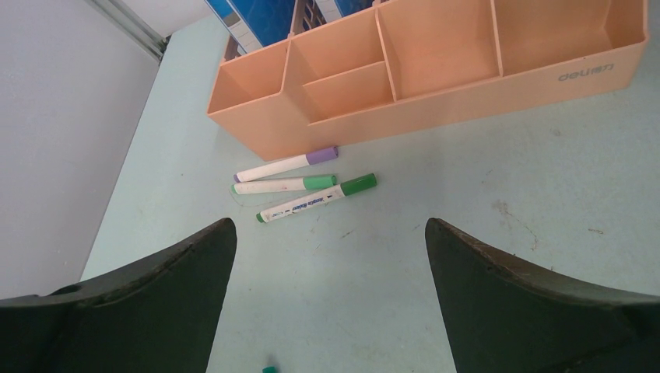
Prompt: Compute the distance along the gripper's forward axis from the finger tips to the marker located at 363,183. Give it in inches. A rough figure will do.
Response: Close to 4 in.

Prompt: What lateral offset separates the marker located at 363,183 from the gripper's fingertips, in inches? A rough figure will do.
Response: Probably 1 in right.

